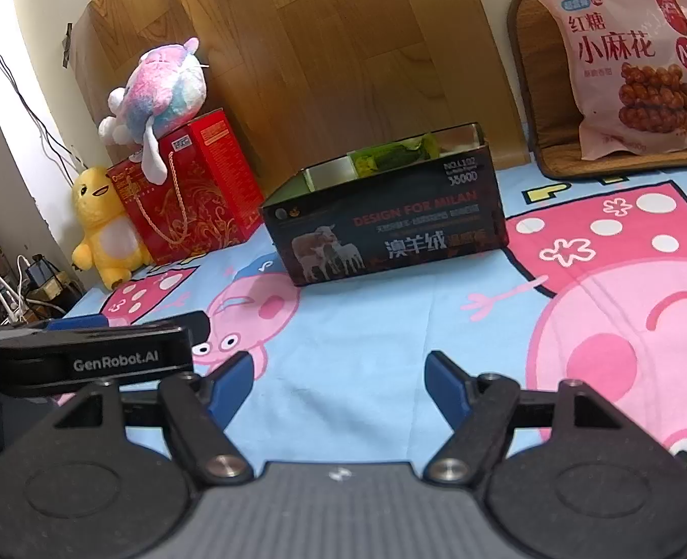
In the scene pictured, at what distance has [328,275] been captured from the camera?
0.348 meters

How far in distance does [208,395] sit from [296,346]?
0.638ft

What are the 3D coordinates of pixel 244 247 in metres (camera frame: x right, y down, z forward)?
(-0.138, -0.044, 0.515)

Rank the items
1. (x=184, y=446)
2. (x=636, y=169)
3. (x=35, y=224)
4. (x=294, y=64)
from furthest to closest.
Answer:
(x=35, y=224) > (x=294, y=64) > (x=636, y=169) > (x=184, y=446)

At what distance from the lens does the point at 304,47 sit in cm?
46.6

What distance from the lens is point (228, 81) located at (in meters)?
0.531

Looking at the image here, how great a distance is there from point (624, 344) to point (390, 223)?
20.1 cm

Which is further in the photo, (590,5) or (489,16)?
(489,16)

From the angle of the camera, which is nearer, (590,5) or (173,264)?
(590,5)

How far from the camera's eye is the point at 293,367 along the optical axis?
0.265 meters

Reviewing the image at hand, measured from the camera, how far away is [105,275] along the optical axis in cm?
59.9

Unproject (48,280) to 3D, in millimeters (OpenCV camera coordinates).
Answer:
(-665, 7, 664)

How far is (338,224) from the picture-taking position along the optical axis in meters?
0.318

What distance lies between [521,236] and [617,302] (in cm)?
11.8

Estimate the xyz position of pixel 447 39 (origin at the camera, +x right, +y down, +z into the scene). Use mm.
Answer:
(137, -310, 407)

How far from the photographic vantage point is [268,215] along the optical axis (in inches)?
13.04

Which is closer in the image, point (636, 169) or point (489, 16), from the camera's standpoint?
point (636, 169)

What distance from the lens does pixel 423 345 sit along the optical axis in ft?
0.775

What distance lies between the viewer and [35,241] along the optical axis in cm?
71.3

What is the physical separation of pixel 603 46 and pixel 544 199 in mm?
199

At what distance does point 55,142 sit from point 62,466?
980 mm

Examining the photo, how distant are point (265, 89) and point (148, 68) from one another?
0.610ft

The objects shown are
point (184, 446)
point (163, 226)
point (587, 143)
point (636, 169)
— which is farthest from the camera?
point (163, 226)
